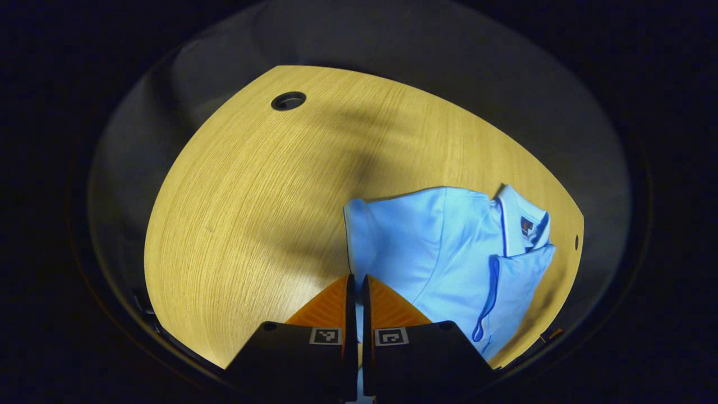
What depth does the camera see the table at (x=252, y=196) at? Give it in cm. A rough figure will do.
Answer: roughly 18cm
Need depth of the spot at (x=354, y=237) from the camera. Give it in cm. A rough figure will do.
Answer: roughly 16cm
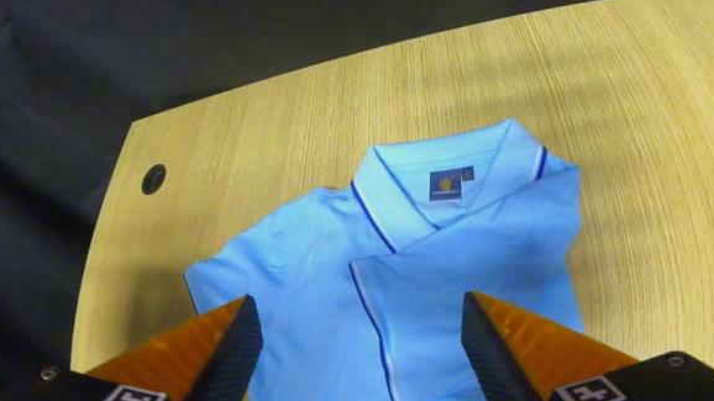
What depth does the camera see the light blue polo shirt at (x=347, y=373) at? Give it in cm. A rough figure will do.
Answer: roughly 31cm
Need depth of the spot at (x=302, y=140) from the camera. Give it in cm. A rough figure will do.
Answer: roughly 46cm
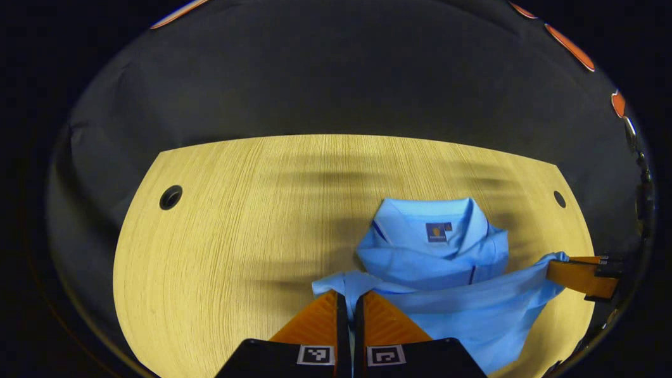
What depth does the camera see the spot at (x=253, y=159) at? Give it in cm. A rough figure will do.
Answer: roughly 32cm
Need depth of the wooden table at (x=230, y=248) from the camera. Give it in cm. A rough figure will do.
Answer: roughly 23cm
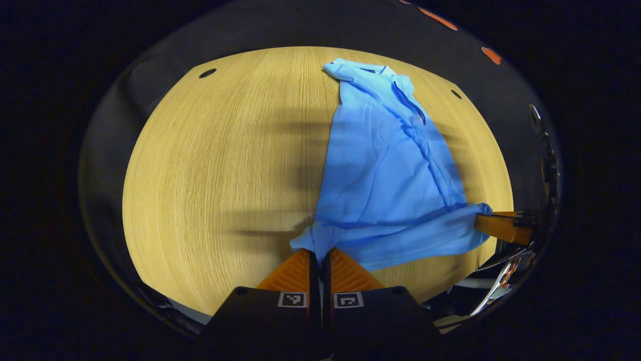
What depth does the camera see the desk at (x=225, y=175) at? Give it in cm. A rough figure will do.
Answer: roughly 19cm
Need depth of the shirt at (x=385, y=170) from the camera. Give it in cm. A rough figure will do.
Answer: roughly 21cm
